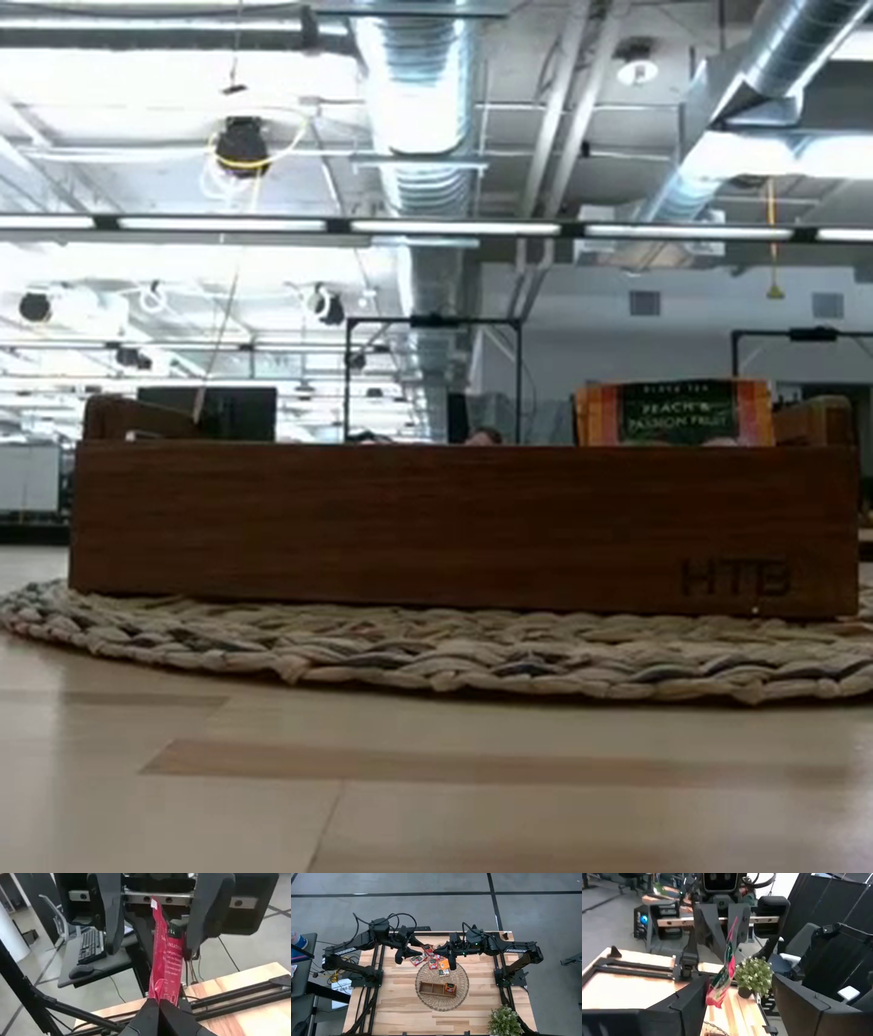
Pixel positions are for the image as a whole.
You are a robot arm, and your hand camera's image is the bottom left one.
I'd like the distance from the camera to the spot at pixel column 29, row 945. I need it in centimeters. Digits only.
480.0
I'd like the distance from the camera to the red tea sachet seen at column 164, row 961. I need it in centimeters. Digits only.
12.5
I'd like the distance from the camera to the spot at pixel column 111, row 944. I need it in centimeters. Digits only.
14.7
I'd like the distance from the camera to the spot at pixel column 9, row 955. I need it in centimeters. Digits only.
51.6
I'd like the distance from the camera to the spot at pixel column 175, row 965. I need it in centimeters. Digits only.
12.9
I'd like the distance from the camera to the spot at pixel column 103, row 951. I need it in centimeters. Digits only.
108.2
